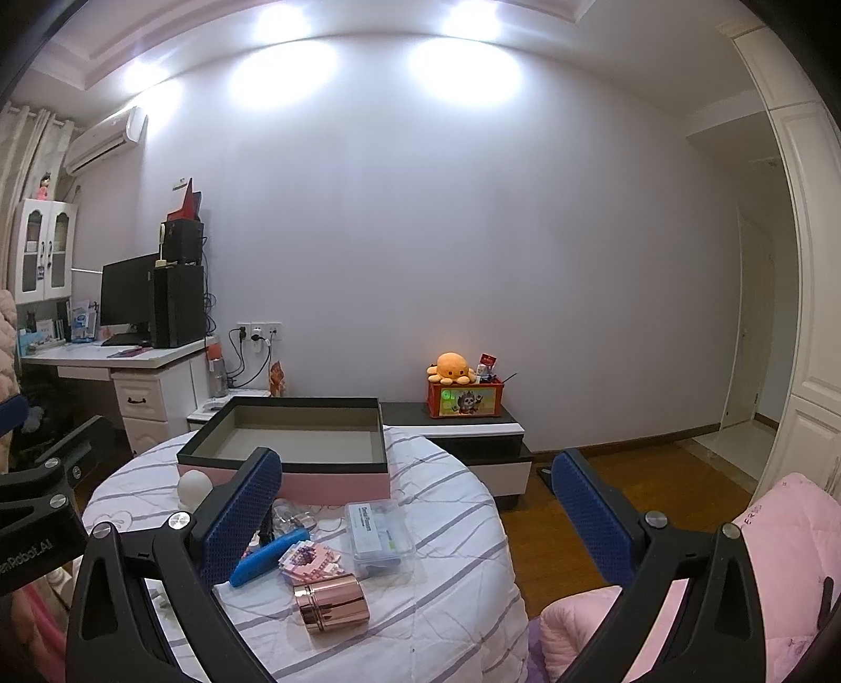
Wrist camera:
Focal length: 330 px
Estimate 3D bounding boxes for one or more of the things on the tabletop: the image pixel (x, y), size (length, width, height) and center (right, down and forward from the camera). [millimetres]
1. rose gold metallic cup: [332, 603]; [50, 32, 39]; [-67, 205, 179] mm

